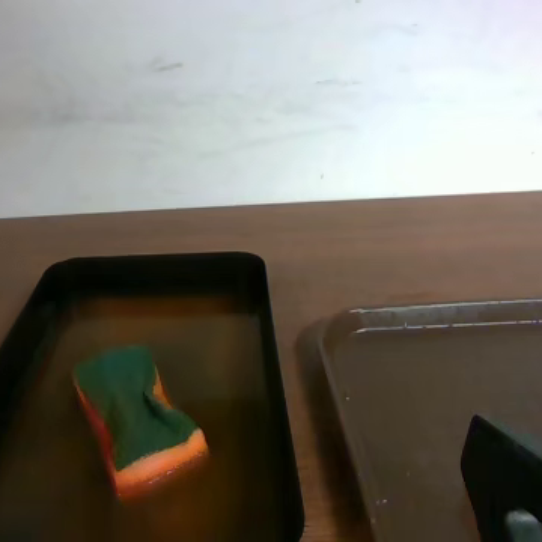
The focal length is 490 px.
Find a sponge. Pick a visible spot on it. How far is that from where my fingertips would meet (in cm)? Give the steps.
Where the fingertips would meet: at (220, 445), depth ≈ 9.5 cm
Sponge: at (152, 443), depth ≈ 26.8 cm
Ahead = object depth - fingertip depth = 26.8 - 9.5 = 17.3 cm
Right of the fingertips ≈ -3.9 cm
Down from the fingertips ≈ 6.0 cm
Distance = √(ahead² + right² + down²) = √(17.3² + (-3.9)² + 6.0²) = 18.7 cm
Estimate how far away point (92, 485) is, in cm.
27.8
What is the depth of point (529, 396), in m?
0.33
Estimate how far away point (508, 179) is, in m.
0.62
